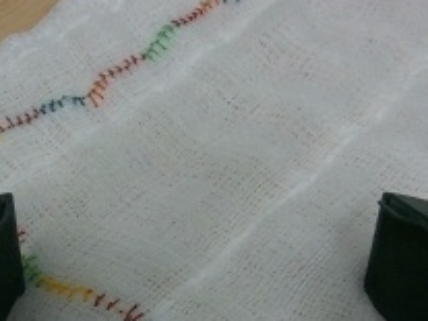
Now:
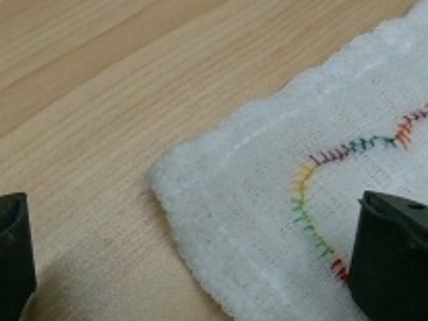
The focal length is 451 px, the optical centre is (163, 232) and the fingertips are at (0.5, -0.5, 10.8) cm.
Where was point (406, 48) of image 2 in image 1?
[115, 5]
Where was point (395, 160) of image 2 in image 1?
[81, 118]
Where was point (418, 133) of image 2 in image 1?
[111, 89]
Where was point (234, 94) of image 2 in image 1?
out of view
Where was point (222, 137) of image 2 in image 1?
out of view
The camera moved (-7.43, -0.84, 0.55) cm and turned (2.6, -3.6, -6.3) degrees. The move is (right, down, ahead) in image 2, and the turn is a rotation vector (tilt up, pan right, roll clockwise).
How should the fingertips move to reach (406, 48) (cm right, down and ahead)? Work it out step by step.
Match in image 1: (115, 5)
Lens distortion: small
Without the rotation = (115, 5) rotated by (-2.6, 3.6, 6.3) degrees = (168, 28)
Parallax in x = 168 - 406 = -238 px
Pixels from centre = 168 - 163 = 5 px
Depth = (focal length · move right - pixels from centre · move ahead) / parallax = (451 · (-7.43) - 5 · 0.55) / (-238) = (-3350.93 - 2.75) / (-238) = -3353.68 / (-238) = 14.1 cm
Right of the camera = (x - centre x) · depth / focal length = (406 - 163) · 14.1 / 451 = 7.6 cm
Down from the camera = (y - centre y) · depth / focal length = (48 - 232) · 14.1 / 451 = -5.8 cm
Offset = (right, down, depth) - fingertips = (7.6, -5.8, 14.1) - (0.5, -0.5, 10.8) = (7.1, -5.3, 3.3) cm
If I closed now, would that point be between the fingertips? no
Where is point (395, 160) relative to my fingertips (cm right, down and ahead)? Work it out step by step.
Match in image 1: (81, 118)
Lens distortion: small
Without the rotation = (81, 118) rotated by (-2.6, 3.6, 6.3) degrees = (122, 134)
Parallax in x = 122 - 395 = -273 px
Pixels from centre = 122 - 163 = -41 px
Depth = (focal length · move right - pixels from centre · move ahead) / parallax = (451 · (-7.43) - (-41) · 0.55) / (-273) = (-3350.93 - (-22.55)) / (-273) = -3328.38 / (-273) = 12.2 cm
Right of the camera = (x - centre x) · depth / focal length = (395 - 163) · 12.2 / 451 = 6.3 cm
Down from the camera = (y - centre y) · depth / focal length = (160 - 232) · 12.2 / 451 = -1.9 cm
Offset = (right, down, depth) - fingertips = (6.3, -1.9, 12.2) - (0.5, -0.5, 10.8) = (5.8, -1.4, 1.4) cm
If I closed now, would that point be between the fingertips? no
